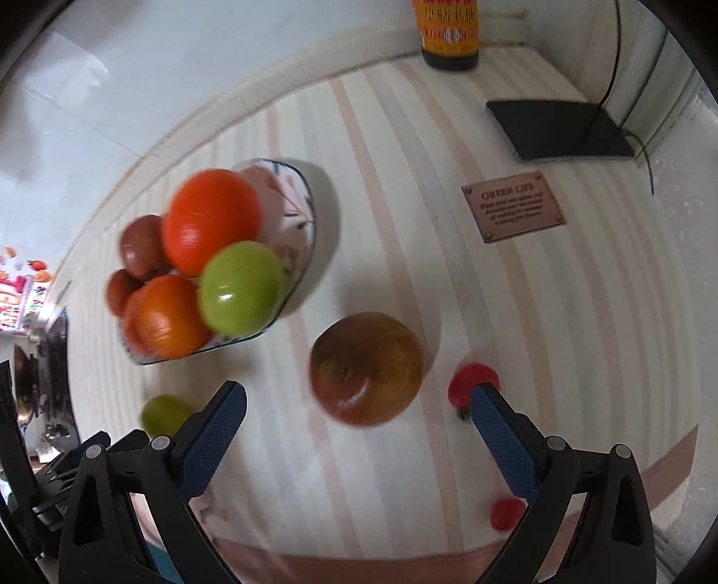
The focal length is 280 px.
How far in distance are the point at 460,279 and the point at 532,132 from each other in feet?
0.510

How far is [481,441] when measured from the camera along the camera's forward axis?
159mm

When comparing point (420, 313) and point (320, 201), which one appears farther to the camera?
point (320, 201)

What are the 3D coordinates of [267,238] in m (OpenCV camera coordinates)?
(-0.074, -0.055, 0.217)

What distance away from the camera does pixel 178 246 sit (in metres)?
0.160

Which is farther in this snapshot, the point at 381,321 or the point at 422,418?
the point at 422,418

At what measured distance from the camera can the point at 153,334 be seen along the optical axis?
0.534 ft

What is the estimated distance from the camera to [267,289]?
0.150 meters

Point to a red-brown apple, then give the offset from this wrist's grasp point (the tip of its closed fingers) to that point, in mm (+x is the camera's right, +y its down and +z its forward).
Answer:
(368, 368), offset (4, -6, 3)

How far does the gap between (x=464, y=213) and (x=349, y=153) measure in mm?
113

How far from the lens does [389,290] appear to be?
0.192m

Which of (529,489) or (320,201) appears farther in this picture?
(320,201)

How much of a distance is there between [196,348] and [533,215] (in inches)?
10.78

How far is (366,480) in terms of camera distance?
0.573 feet

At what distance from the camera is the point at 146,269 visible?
21.1cm

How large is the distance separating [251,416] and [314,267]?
0.439 ft

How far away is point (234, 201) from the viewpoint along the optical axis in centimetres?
16.4

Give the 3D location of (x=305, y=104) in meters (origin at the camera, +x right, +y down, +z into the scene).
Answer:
(-0.057, -0.224, 0.246)

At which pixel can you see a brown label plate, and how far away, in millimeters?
(513, 206), 175 millimeters

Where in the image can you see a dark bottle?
(448, 32)

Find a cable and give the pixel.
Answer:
(617,60)
